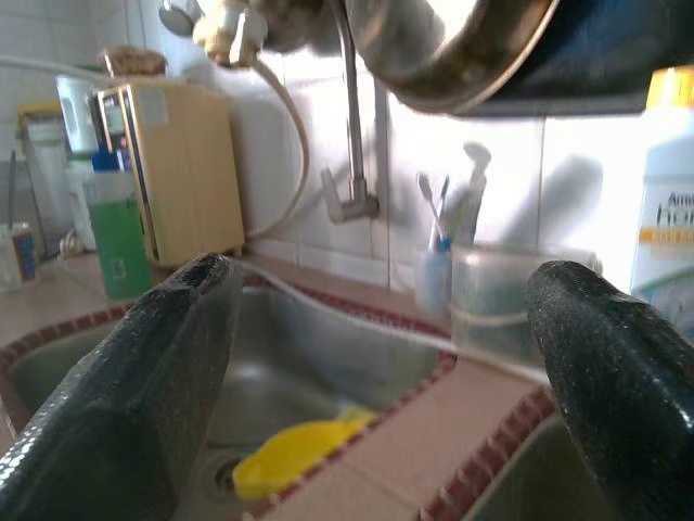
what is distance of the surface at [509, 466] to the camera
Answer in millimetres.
~288mm
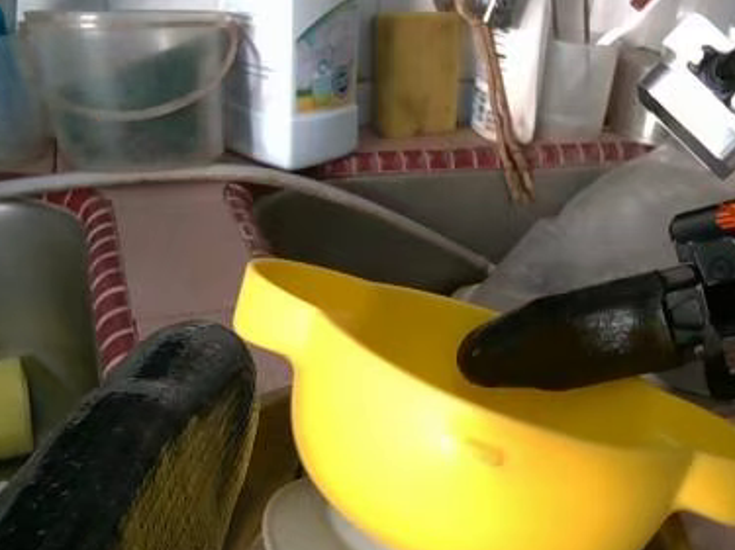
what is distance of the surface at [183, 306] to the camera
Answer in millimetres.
~377mm
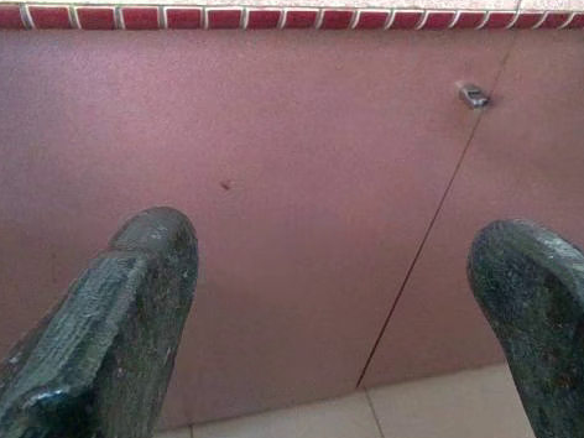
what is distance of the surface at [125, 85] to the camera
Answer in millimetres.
~316mm
